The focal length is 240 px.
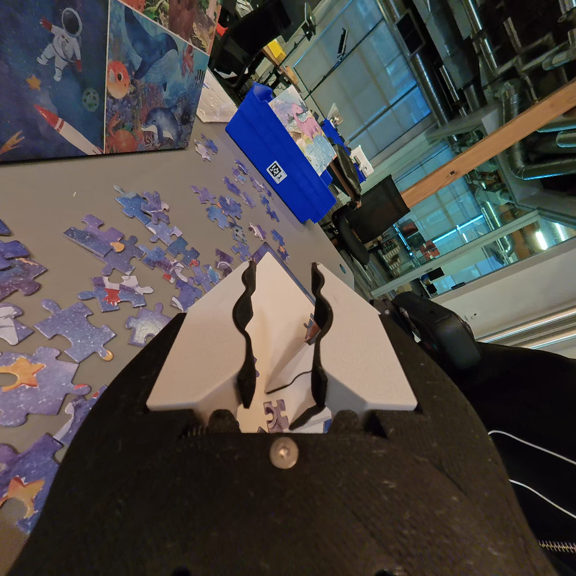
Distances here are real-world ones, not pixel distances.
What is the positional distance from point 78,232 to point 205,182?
0.21 m

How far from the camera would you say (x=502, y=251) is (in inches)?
153.63

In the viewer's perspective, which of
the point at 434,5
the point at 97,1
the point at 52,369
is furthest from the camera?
the point at 434,5

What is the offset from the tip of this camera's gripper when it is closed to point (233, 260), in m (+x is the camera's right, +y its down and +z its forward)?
(-0.071, -0.022, 0.162)

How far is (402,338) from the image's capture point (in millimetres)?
83

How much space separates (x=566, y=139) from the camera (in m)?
2.23

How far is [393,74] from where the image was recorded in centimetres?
478.3

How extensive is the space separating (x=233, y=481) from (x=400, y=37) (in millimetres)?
6393

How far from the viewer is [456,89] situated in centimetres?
399.6

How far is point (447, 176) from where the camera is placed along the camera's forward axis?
8.153 ft

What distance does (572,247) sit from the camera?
237.0 cm

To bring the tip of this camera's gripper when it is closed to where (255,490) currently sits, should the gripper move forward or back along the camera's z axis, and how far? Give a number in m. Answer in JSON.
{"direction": "back", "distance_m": 0.108}

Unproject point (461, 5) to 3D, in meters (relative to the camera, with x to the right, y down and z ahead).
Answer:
(2.172, -3.545, 3.030)

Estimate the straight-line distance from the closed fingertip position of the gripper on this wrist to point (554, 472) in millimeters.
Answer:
325

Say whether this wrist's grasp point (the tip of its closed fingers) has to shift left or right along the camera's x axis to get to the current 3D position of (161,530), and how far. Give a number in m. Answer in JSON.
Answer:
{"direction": "left", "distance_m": 0.021}

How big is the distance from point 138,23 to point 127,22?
0.01 meters

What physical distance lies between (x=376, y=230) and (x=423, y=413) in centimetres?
272.1

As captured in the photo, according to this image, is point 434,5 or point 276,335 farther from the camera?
point 434,5

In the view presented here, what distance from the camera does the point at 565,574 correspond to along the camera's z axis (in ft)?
0.62

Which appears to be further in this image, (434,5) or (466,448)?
(434,5)

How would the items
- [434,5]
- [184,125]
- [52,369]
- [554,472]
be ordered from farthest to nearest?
1. [434,5]
2. [184,125]
3. [554,472]
4. [52,369]

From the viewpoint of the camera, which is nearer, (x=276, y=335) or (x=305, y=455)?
(x=305, y=455)

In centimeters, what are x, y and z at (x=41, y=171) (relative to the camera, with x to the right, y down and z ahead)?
(-18.2, -8.6, 17.8)

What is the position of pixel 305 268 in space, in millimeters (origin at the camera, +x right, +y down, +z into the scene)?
(36, -39, 491)

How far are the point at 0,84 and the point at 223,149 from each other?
351 millimetres

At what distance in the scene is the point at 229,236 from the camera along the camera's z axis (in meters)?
0.33

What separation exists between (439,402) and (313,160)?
2.361 feet
